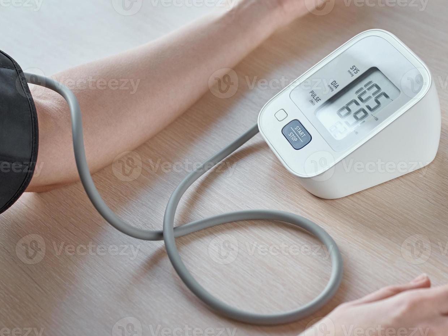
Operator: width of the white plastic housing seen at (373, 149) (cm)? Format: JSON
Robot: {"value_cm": 11.0}
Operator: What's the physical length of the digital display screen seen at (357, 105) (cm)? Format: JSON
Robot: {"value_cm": 6.5}
